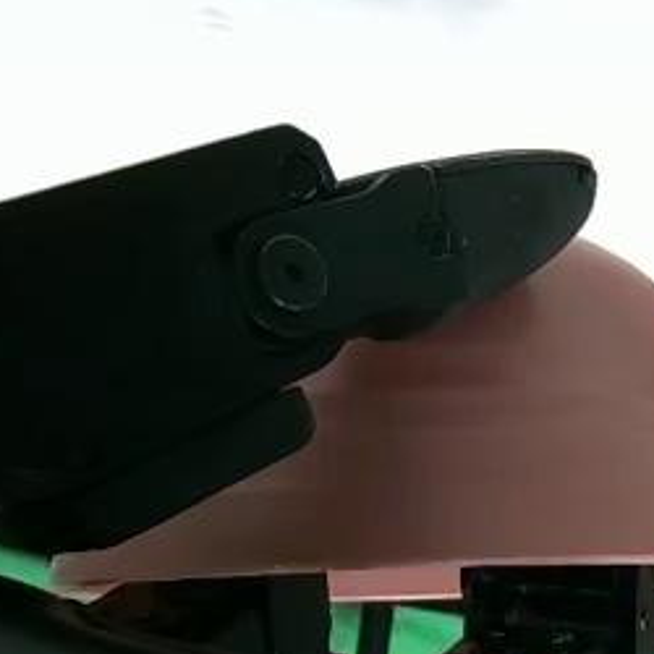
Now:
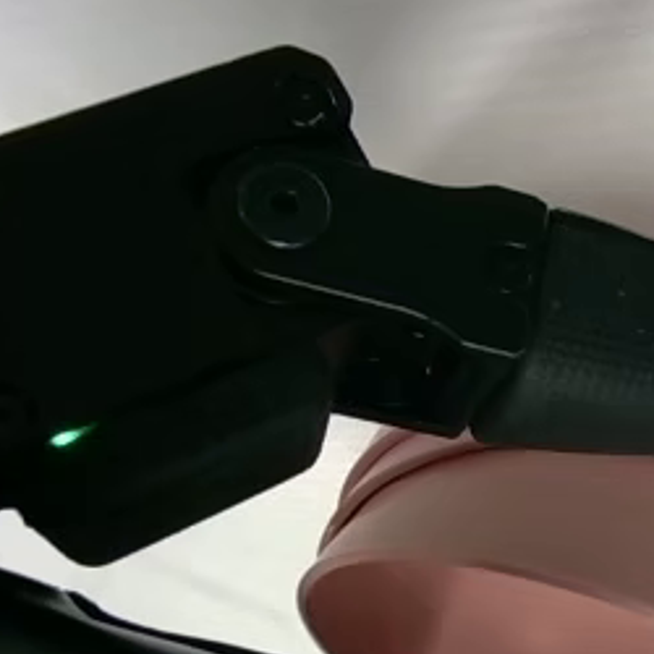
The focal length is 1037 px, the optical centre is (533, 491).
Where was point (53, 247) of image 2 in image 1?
on the gripper
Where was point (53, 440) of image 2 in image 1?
moved
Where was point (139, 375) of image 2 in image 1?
on the gripper
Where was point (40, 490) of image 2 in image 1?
on the gripper
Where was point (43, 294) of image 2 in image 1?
on the gripper
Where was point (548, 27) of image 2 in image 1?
out of view
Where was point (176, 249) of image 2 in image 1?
on the gripper
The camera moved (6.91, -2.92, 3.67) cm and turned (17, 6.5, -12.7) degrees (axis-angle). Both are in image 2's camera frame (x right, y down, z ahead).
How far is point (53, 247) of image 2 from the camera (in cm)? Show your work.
Match in image 1: it moves with the camera, so can't triangulate
Depth ≈ 7.7 cm
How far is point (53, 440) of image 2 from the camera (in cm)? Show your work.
Match in image 1: it moved, so can't triangulate
Depth ≈ 7.3 cm
